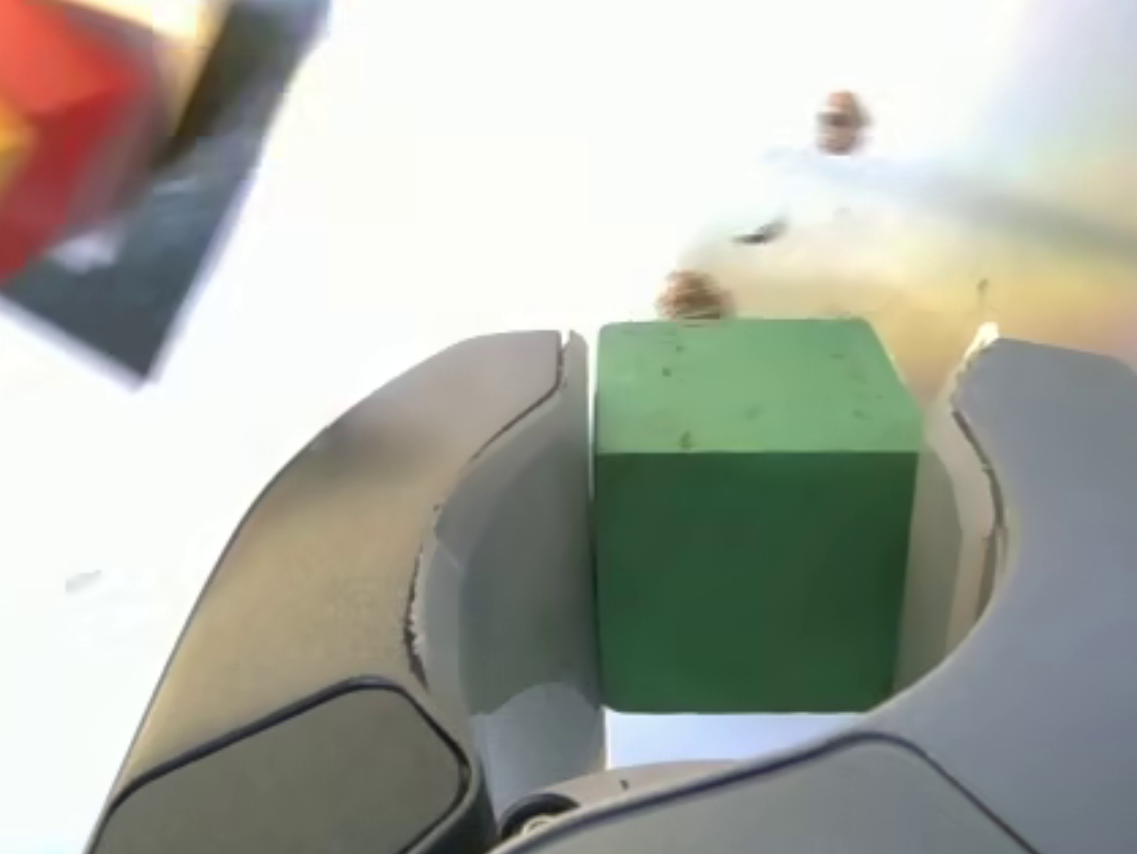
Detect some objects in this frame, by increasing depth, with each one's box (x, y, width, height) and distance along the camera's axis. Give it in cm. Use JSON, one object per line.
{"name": "small brown pebble", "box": [815, 90, 55, 66], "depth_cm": 17.4}
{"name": "small brown pebble", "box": [657, 270, 76, 49], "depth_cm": 19.1}

